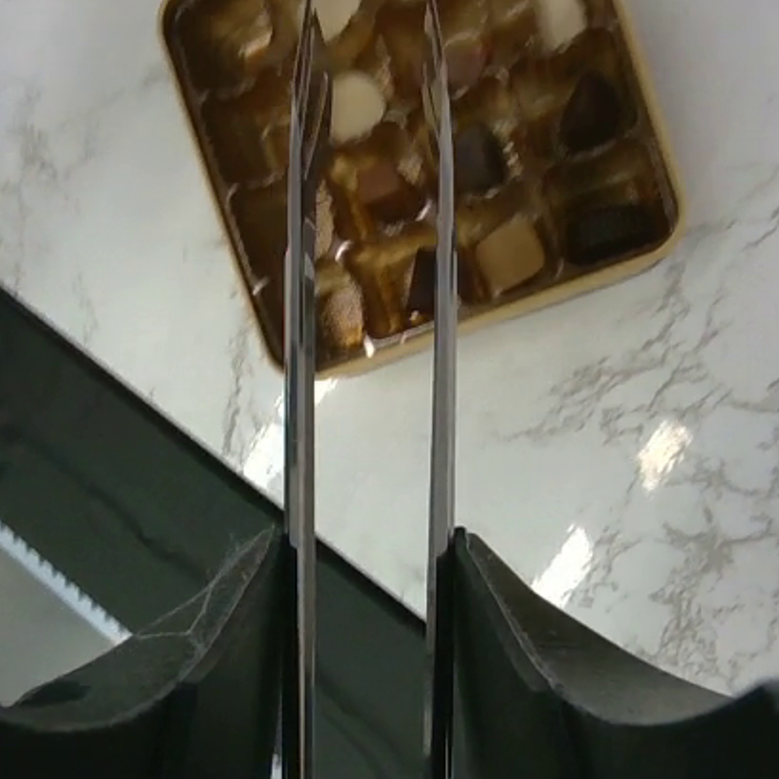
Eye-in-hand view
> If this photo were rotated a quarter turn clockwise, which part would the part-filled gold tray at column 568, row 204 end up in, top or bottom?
bottom
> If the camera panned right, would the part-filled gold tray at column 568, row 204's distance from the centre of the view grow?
no
